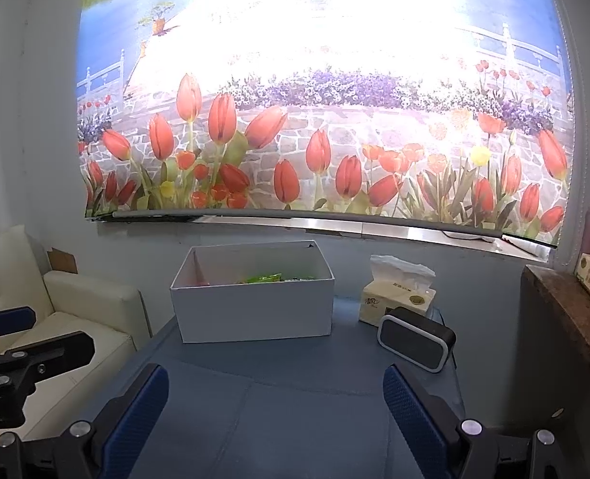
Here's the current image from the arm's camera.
Question: How far is the tissue box at (x=398, y=298) from the black speaker at (x=415, y=338)? In inches, please. A rough figure will do. Digits only.
Answer: 4

Question: how far away is the blue-covered table at (x=288, y=434) from the camera in this shot
In inches, please. A rough figure will do. Digits only.
Answer: 13

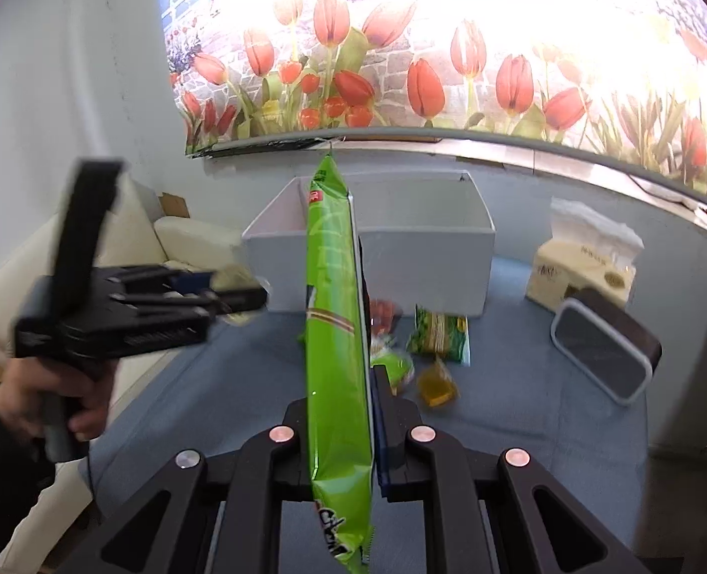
Question: How far is the orange jelly cup at (x=437, y=383) from the spot at pixel (x=360, y=453)? In inches, please. A rough figure will do. Digits only.
Answer: 9

Question: how far away is the white box at (x=424, y=246) from the camera in this shot
In inches, please. A rough figure will do. Digits only.
Answer: 12

